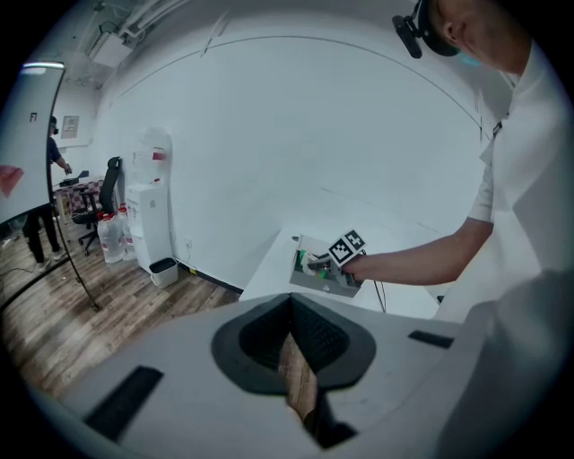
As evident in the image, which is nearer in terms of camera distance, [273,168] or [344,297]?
[344,297]

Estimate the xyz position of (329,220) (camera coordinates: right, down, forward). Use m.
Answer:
(0.257, -0.052, 0.806)

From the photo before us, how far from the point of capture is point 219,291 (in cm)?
108.6

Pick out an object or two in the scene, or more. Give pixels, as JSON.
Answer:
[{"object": "water dispenser", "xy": [148, 207]}]

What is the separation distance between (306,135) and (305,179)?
0.257 metres

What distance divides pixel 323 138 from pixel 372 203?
0.480 m

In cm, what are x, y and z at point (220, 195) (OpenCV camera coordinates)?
(-47.0, -22.9, 87.3)

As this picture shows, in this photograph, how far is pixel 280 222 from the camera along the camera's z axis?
33.96 inches

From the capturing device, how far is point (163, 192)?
2.875 feet

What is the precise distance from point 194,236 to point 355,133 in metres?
1.385

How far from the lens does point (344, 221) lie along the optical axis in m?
0.792

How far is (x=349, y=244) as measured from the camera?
327mm

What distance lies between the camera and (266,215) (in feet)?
2.834

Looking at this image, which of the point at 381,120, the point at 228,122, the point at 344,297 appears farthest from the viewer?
the point at 228,122

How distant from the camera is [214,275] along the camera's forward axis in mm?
1122

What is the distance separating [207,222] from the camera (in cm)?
95.4

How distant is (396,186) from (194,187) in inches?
54.54

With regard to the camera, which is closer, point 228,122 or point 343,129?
point 343,129
